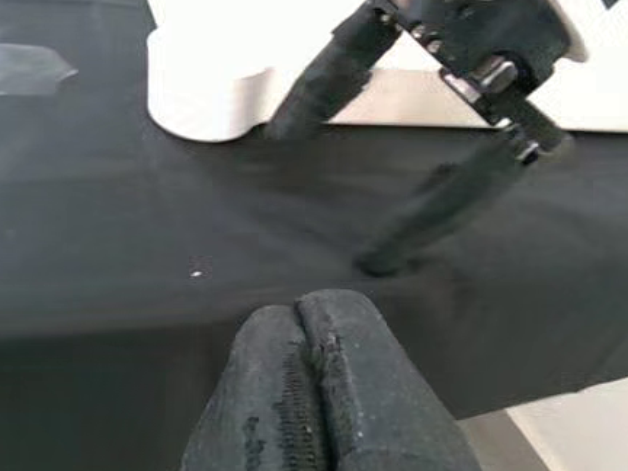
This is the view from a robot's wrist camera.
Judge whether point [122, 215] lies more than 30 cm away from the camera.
no
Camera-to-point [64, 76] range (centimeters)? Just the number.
26.6
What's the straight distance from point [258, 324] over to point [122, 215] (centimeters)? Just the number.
14.5
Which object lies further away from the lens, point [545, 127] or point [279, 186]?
point [279, 186]
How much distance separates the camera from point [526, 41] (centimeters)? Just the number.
19.5
